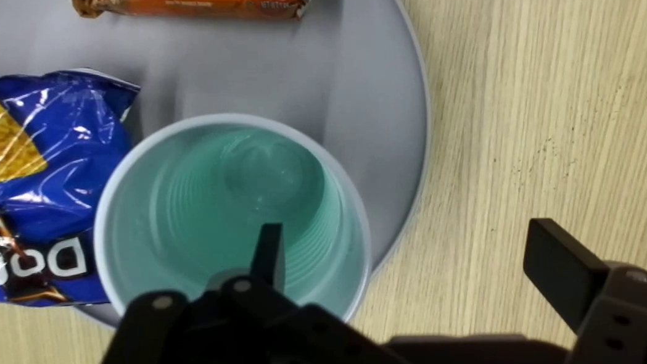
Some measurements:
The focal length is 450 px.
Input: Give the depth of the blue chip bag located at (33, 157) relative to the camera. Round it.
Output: The camera is 22 centimetres from the blue chip bag located at (33, 157).
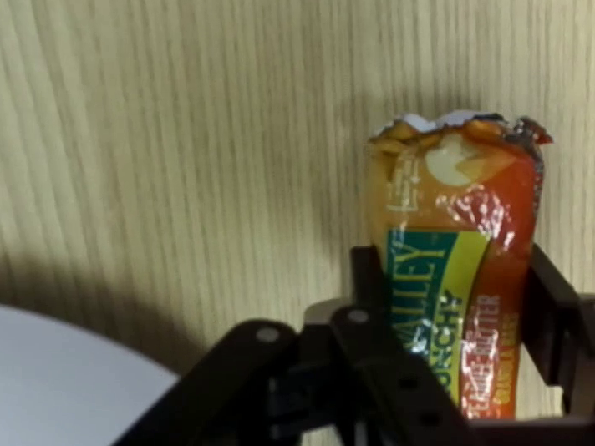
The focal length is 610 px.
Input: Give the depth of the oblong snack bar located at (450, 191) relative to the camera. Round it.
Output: The camera is 14 centimetres from the oblong snack bar located at (450, 191).
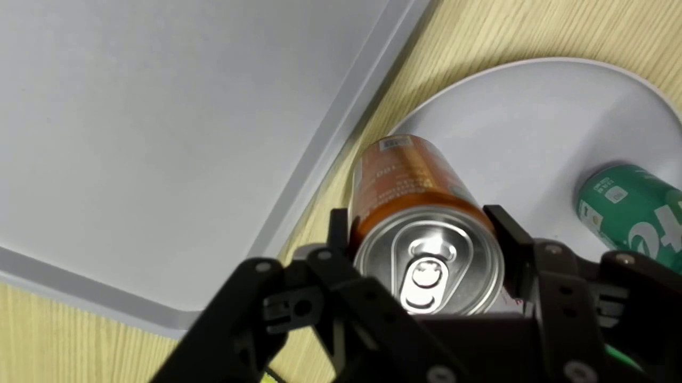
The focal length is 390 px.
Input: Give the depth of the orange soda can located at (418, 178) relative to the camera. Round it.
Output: The camera is 15 centimetres from the orange soda can located at (418, 178).
